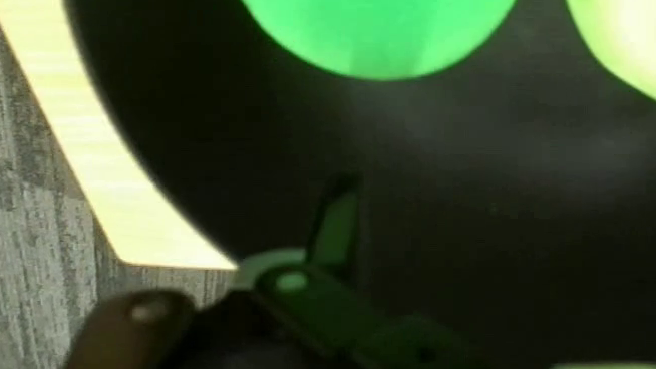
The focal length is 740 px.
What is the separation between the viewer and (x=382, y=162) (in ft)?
0.660

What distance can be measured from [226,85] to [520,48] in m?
0.074

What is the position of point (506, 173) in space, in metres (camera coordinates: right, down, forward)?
(0.050, -0.003, 0.201)

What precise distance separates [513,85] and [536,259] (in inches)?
1.88

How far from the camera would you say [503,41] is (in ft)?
0.611

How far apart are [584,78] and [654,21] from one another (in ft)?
0.227

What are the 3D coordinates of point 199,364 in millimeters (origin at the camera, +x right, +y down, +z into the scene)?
(-17, 24, 104)

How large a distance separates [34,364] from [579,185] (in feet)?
7.125

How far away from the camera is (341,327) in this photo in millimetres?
101

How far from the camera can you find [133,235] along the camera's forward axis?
10.95 inches

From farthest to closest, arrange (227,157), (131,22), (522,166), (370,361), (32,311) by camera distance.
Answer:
(32,311) → (522,166) → (227,157) → (131,22) → (370,361)

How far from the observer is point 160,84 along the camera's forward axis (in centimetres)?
15.9

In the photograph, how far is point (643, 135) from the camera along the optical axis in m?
0.186

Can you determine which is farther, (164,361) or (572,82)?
(572,82)

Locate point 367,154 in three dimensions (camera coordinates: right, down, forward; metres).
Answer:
(0.011, -0.008, 0.200)

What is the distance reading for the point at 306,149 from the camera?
0.626 ft

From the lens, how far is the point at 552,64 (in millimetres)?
186

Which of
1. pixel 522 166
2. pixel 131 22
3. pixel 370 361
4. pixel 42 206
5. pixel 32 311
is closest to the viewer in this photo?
pixel 370 361

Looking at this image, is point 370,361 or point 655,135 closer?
point 370,361

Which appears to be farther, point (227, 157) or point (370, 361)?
point (227, 157)

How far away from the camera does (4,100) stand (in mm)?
1515

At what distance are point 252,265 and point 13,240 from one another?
1.811 metres

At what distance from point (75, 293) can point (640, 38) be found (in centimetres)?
189.2
